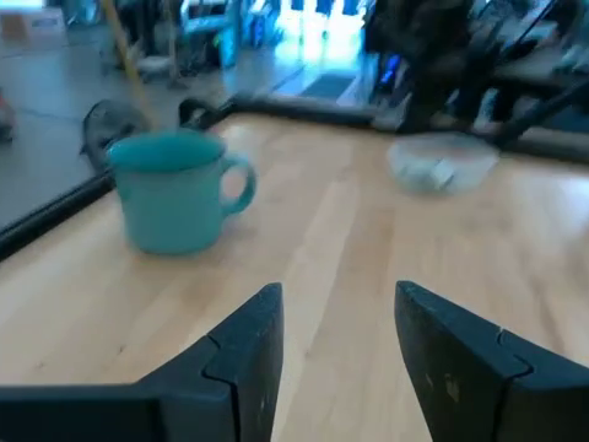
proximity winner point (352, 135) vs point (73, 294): point (73, 294)
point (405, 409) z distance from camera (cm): 27
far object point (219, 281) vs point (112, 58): point (112, 58)
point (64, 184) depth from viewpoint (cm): 217
